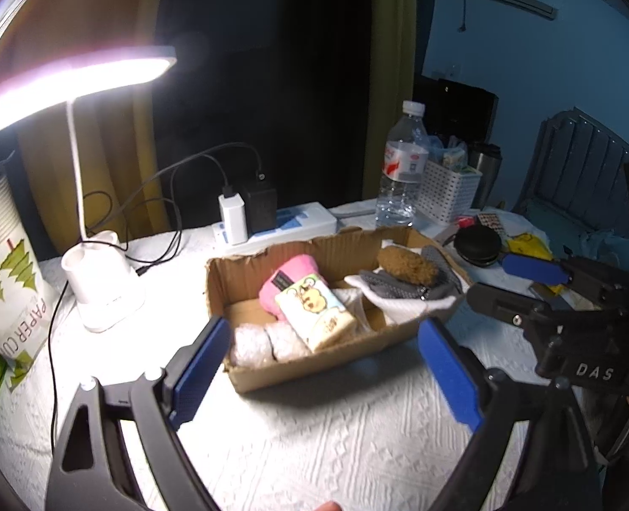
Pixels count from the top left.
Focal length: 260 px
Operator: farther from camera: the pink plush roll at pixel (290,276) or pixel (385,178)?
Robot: pixel (385,178)
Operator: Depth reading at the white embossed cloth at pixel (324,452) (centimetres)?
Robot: 17.1 centimetres
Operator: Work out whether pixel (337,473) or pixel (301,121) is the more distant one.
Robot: pixel (301,121)
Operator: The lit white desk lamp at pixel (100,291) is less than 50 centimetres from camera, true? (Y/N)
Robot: Y
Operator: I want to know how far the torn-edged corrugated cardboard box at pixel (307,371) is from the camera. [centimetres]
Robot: 21.4 centimetres
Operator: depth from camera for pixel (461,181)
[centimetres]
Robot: 41.2 centimetres
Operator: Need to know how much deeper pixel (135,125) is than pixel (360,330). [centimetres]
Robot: 10.2 centimetres
